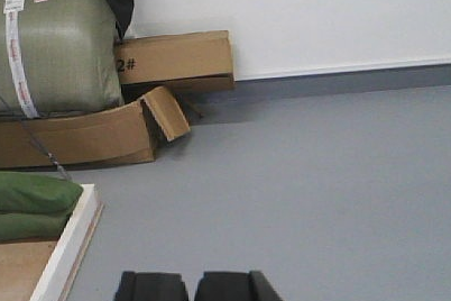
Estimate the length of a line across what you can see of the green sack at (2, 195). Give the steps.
Physical size ≈ 12.3 cm
Opposite edges: (1, 172), (3, 212)
Size in the image = √((3 − 1)² + (212 − 172)²) = 40 px
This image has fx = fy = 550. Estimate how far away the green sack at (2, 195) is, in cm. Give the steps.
Distance from the camera = focal length × physical size / size in the image = 550 × 12.3 / 40 = 169.1 cm
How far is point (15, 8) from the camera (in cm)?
203.0
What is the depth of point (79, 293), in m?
1.514
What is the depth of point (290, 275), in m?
1.476
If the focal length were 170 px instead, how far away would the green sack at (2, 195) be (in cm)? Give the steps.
Distance from the camera = focal length × physical size / size in the image = 170 × 12.3 / 40 = 52.3 cm
